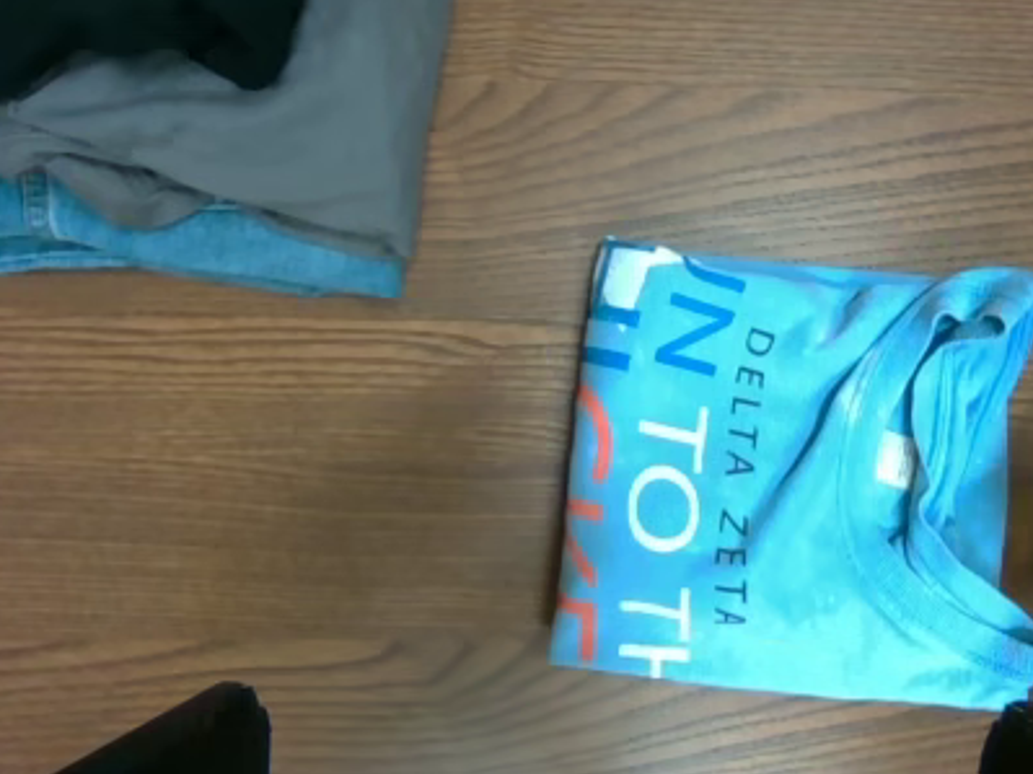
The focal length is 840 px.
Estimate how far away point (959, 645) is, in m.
0.399
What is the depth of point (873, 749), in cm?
44.2
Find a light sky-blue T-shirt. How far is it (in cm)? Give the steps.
Pixel: (788, 493)
Endpoints: (573, 458), (1005, 489)
Apparent size = √((1005 − 573)² + (489 − 458)²) = 433 px
True size ≈ 21.7 cm
Distance = focal length × true size / apparent size = 840 × 21.7 / 433 = 42.1 cm
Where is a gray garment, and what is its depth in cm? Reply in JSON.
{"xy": [138, 130], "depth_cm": 34.1}
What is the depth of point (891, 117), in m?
0.435
